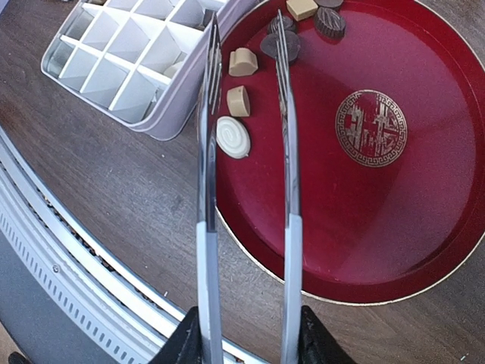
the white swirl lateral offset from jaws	1.3 centimeters left
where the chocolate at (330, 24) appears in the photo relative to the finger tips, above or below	above
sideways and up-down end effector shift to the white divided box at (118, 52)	12.7 centimeters left; 11.7 centimeters up
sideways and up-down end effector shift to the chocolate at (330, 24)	7.6 centimeters right; 13.9 centimeters up
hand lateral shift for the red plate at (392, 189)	12.8 centimeters right
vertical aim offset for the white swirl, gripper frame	3.5 centimeters up
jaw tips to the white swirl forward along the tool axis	14.4 centimeters
